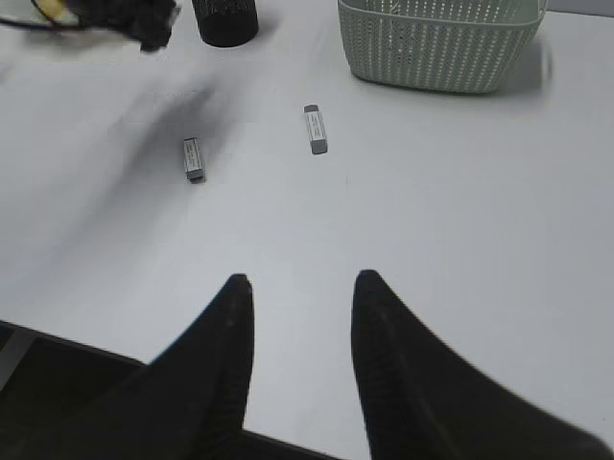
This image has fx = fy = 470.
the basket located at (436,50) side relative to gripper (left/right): right
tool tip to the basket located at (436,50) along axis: 37.3 cm
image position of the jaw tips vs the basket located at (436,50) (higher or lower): lower
